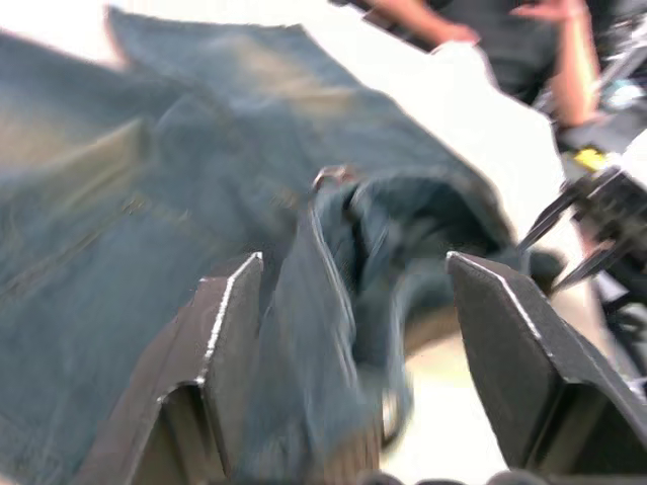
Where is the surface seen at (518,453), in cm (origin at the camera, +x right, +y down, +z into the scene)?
(3.5, 3.8, 7.1)

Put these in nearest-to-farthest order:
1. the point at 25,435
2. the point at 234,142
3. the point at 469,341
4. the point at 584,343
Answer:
the point at 584,343
the point at 469,341
the point at 25,435
the point at 234,142

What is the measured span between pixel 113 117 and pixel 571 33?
0.995 meters

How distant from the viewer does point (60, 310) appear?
197 mm

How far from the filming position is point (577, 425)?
6.2 centimetres

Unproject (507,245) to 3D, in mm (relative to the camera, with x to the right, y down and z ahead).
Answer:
(144, 2, 313)

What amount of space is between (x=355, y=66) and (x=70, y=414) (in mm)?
510

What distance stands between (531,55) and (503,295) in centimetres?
106.0

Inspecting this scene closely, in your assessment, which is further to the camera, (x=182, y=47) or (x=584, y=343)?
(x=182, y=47)

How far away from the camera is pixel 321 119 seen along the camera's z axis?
1.317 feet

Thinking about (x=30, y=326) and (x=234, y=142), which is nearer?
(x=30, y=326)

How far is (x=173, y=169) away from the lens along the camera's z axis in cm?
28.3

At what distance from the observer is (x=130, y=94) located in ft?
1.043

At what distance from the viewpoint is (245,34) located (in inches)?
18.68

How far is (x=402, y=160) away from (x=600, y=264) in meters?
0.197

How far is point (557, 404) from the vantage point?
0.062 m

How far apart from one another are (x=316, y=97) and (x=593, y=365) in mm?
408

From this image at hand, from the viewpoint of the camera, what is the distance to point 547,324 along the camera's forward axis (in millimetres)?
69

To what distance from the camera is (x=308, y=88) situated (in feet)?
1.431

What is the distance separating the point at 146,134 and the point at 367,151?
0.202 meters

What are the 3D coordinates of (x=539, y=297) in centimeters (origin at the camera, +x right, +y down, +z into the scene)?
(4.0, 1.0, 7.4)

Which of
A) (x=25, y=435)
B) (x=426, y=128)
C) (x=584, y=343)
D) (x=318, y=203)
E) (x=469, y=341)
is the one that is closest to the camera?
(x=584, y=343)

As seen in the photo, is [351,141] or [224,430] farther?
[351,141]
